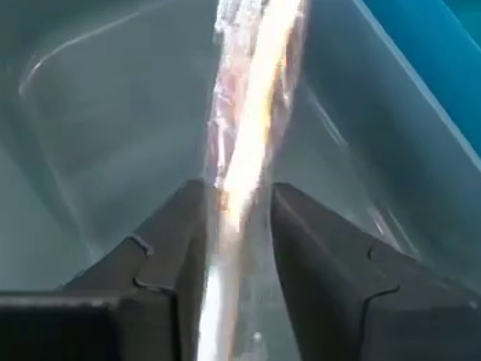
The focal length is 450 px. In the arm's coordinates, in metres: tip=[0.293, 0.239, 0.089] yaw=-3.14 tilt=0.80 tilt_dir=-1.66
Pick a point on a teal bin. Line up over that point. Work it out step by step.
Teal bin: pixel (43, 32)
Where the gripper would land: (238, 209)
Error right in the image ≈ -0.072 m
Error up in the image ≈ 0.091 m
Image right, in the arm's axes = (cos(yaw), sin(yaw)) = (cos(-3.14), sin(-3.14)) = (-1.000, -0.002)
Image up, in the arm's axes = (-sin(yaw), cos(yaw)) = (0.002, -1.000)
Move = error right · image right + error up · image up = -0.072 · (-1.000, -0.002) + 0.091 · (0.002, -1.000) = (0.072, -0.091) m
Target = tip + move = (0.293, 0.239) + (0.072, -0.091) = (0.365, 0.148) m
Distance to move = √(0.072² + (-0.091)²) = 0.116 m
Lined up before moving (within 0.02 m)? 0.116 ≥ 0.02, so no
